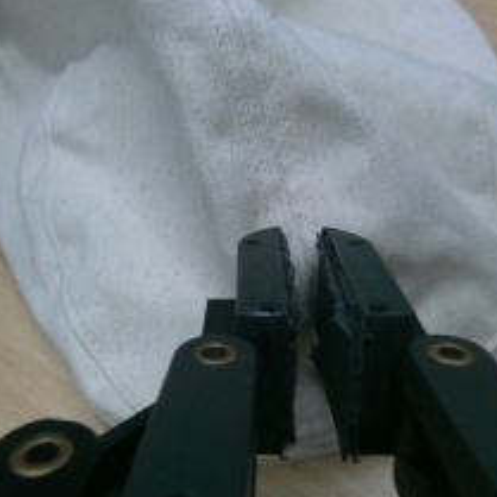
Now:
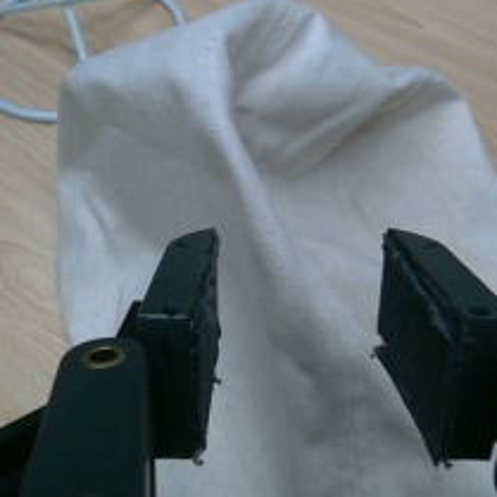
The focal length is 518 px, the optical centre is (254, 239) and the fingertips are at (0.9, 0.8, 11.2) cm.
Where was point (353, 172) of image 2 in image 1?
out of view
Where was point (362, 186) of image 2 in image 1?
[281, 2]
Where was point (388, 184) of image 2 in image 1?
out of view
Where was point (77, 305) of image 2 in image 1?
out of view
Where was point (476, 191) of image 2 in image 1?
out of view
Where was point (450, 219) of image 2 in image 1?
[381, 11]
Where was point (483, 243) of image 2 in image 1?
[421, 27]
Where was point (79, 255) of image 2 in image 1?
out of view
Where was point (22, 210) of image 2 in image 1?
out of view
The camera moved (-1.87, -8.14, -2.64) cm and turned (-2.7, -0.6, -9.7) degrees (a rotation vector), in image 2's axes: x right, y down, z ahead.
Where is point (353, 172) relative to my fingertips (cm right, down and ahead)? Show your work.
In image 1: out of view, so can't triangulate
Depth ≈ 24.3 cm
Right of the camera = (x - centre x) * depth / focal length = (353 - 254) * 24.3 / 518 = 4.6 cm
Down from the camera = (y - centre y) * depth / focal length = (172 - 239) * 24.3 / 518 = -3.1 cm
From the fingertips = (right, down, depth) - fingertips = (4.6, -3.1, 24.3) - (0.9, 0.8, 11.2) = (3.7, -3.9, 13.1) cm
Between the fingers? no
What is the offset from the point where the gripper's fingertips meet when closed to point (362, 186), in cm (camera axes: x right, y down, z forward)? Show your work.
In image 1: (281, 2)
Lens distortion: small
With the camera's turn undone = (281, 2) rotated by (2.7, 0.6, 9.7) degrees = (330, -20)
Disparity in y = -20 - 186 = -206 px
Pixels from centre = -20 - 239 = -259 px
Depth = (focal length * move down - pixels from centre * move ahead) / disparity = (518 * (-8.14) - (-259) * (-2.64)) / (-206) = (-4216.52 - 683.76) / (-206) = -4900.28 / (-206) = 23.8 cm
Right of the camera = (x - centre x) * depth / focal length = (362 - 254) * 23.8 / 518 = 5.0 cm
Down from the camera = (y - centre y) * depth / focal length = (186 - 239) * 23.8 / 518 = -2.4 cm
From the fingertips = (right, down, depth) - fingertips = (5.0, -2.4, 23.8) - (0.9, 0.8, 11.2) = (4.1, -3.2, 12.6) cm
Between the fingers? no
